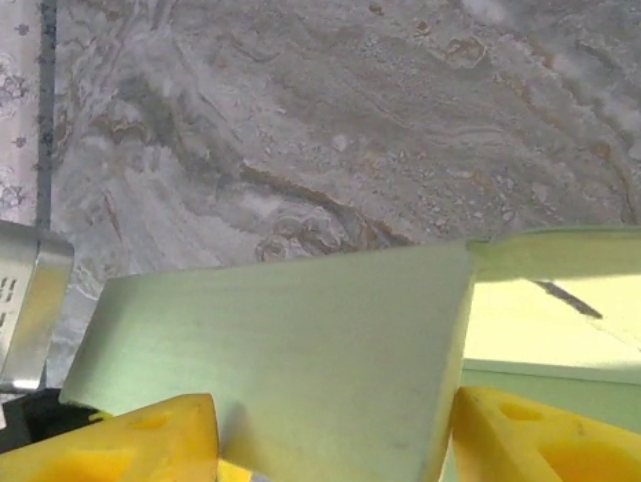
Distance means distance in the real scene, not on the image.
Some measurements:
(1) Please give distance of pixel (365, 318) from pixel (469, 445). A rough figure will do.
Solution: 26 millimetres
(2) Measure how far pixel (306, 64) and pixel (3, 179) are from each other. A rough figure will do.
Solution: 399 millimetres
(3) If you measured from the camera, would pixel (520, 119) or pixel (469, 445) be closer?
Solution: Pixel (469, 445)
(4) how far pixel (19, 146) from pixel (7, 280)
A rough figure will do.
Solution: 512 millimetres
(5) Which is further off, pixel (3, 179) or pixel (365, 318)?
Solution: Pixel (3, 179)
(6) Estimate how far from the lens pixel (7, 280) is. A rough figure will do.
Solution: 137 millimetres
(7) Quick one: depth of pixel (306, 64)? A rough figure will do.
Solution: 346 millimetres
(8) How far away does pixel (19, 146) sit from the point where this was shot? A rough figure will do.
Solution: 574 millimetres
